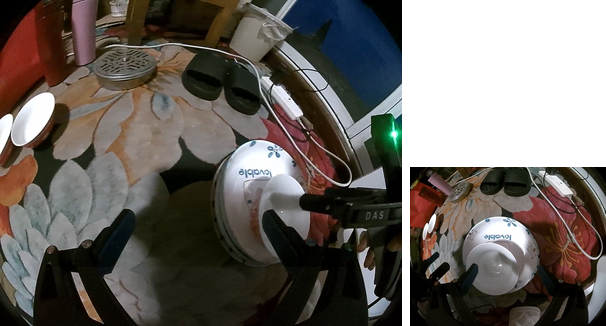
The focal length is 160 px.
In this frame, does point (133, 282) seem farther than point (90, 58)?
No

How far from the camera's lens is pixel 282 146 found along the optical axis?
1.140 ft

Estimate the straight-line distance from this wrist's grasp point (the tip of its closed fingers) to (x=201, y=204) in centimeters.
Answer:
9.5

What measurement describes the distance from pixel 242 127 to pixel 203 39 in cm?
46.5

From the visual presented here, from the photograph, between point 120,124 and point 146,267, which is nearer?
point 146,267

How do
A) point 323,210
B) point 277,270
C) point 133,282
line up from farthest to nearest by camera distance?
point 277,270 > point 133,282 > point 323,210

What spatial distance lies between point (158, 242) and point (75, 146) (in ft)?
0.64

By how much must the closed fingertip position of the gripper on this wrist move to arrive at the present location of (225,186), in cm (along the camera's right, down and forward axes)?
(2.8, -1.3, 4.3)

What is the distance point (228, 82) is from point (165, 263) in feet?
1.25

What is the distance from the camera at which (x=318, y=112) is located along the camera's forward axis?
1.518ft

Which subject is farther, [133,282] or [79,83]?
[79,83]

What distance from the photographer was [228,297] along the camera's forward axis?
0.17 m

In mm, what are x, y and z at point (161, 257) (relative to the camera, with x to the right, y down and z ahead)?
(-52, 120, 175)

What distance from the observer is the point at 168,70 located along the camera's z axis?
0.32m

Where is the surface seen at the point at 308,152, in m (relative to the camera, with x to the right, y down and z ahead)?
(0.333, -0.046, 0.392)

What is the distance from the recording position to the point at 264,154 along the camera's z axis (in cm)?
24.3

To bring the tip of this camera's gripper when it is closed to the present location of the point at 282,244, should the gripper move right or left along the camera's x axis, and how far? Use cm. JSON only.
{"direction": "right", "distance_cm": 5.0}

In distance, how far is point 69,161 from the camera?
17.5cm

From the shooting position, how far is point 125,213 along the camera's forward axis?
9.8cm

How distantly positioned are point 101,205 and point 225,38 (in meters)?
0.80

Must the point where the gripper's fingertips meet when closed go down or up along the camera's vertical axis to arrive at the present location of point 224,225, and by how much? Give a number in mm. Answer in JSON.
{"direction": "down", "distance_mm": 32}

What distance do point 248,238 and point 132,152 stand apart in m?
0.20

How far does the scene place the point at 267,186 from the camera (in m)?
0.17

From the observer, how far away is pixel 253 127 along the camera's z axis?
332 mm

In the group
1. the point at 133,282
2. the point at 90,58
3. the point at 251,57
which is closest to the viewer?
the point at 133,282

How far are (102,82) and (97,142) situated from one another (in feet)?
0.45

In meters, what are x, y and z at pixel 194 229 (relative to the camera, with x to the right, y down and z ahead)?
(-0.008, 0.089, 0.205)
